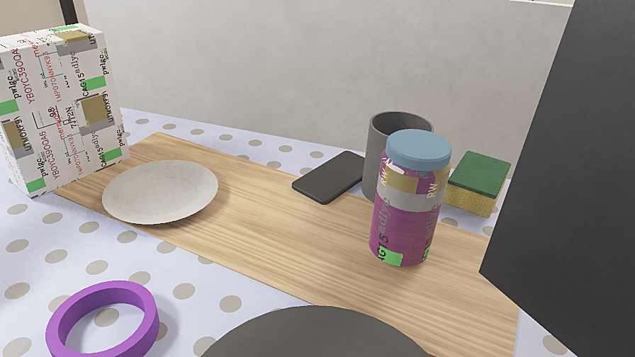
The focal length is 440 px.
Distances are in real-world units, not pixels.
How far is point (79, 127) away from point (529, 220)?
22.65 inches

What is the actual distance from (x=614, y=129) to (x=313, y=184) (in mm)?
423

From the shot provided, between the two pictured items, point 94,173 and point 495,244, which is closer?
point 495,244

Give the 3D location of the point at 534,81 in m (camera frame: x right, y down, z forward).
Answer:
(0.433, -0.194, 0.884)

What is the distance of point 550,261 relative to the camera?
33.7 cm

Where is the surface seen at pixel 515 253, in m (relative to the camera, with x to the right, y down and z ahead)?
(0.163, 0.062, 0.364)

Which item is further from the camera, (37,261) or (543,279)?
(37,261)

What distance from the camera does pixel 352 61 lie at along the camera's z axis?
3.166ft

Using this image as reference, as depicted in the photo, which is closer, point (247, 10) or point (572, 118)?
point (572, 118)

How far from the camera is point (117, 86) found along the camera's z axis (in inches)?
46.49

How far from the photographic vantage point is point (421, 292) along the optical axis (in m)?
0.498

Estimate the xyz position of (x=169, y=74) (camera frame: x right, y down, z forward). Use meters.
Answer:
(-0.373, -0.262, 1.115)

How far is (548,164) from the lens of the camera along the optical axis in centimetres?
31.8

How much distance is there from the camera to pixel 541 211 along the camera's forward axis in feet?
1.092

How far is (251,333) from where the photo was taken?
1.383ft

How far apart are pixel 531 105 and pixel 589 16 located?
2.291ft

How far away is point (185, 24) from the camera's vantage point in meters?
1.030

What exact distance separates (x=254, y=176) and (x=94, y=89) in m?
0.252

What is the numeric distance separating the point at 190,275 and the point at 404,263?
0.810ft

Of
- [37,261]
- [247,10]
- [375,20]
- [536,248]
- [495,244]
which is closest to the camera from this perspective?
[536,248]

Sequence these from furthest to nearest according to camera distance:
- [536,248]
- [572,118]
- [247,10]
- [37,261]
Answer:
1. [247,10]
2. [37,261]
3. [536,248]
4. [572,118]

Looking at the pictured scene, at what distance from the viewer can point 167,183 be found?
2.105ft

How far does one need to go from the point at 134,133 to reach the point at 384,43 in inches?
20.75
